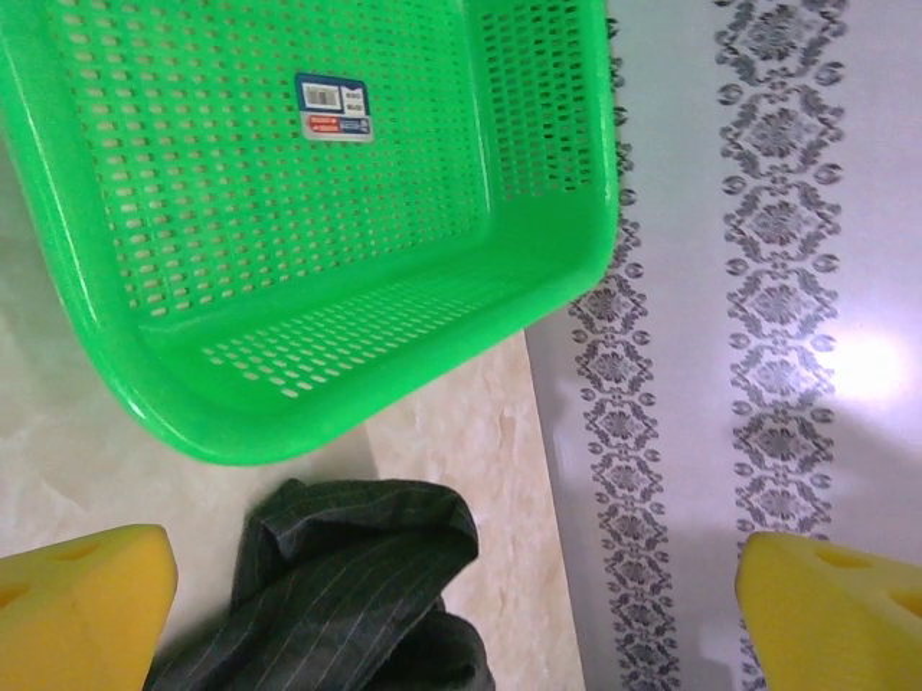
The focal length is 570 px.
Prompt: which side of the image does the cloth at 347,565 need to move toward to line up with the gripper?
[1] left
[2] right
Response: [2]

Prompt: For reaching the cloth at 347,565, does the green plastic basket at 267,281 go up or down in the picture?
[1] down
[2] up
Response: [1]

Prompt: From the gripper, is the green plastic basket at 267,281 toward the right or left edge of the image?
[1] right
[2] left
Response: [2]

